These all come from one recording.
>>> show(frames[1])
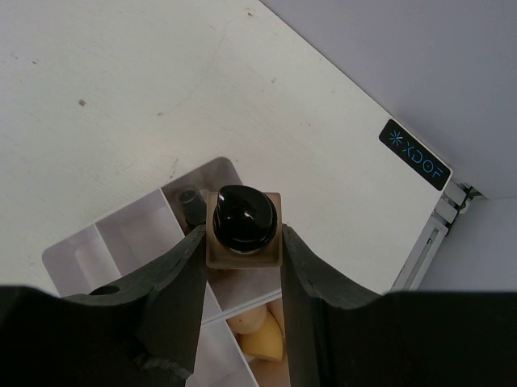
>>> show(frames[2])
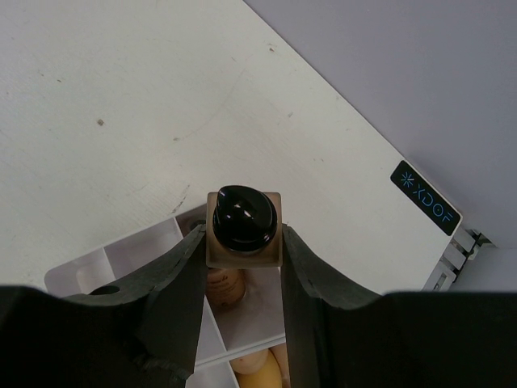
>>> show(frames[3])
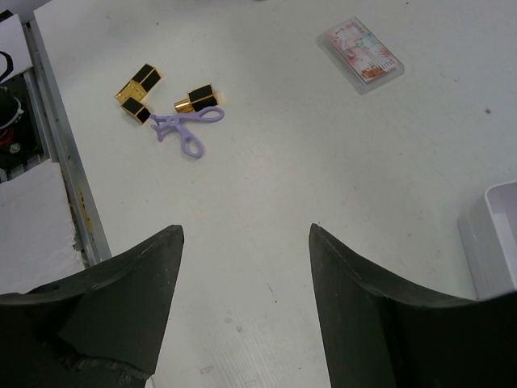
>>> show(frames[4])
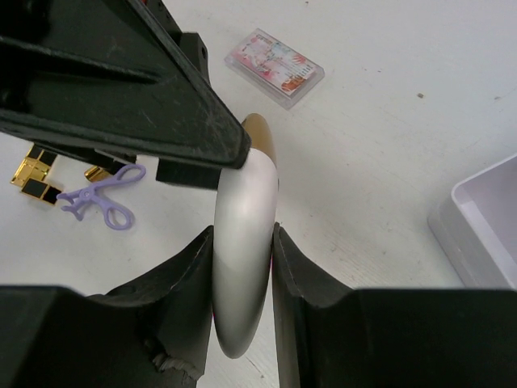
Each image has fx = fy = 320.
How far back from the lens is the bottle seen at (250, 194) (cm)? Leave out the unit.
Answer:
11.4
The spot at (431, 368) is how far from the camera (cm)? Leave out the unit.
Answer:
2.9
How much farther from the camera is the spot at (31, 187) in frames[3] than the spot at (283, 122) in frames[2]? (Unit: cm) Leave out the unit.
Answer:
11.0
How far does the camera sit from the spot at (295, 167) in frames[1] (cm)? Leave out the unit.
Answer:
35.6
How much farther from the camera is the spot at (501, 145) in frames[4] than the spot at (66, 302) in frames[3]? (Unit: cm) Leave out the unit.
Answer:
24.5
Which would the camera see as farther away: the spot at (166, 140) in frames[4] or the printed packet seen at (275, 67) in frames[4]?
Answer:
printed packet seen at (275, 67) in frames[4]
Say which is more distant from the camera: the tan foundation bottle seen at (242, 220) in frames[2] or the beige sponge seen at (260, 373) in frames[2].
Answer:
beige sponge
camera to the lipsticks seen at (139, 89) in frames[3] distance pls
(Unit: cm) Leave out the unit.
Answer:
48.2
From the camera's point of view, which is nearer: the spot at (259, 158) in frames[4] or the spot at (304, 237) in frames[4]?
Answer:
spot at (259, 158) in frames[4]
